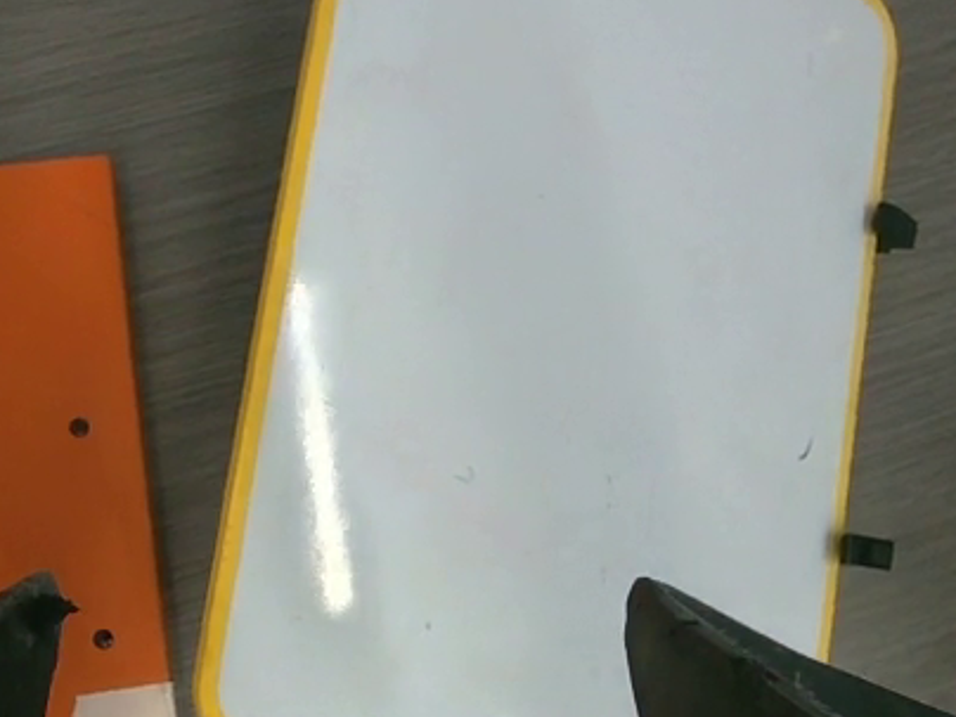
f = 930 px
What distance along the pointing axis separates the jaws from the black clip at (895, 225)?
A: 26.7 cm B: 15.5 cm
A
Determine the left-right offset of the black clip at (895, 225) from the fingertips.
A: 23.9 cm to the left B: 23.9 cm to the right
B
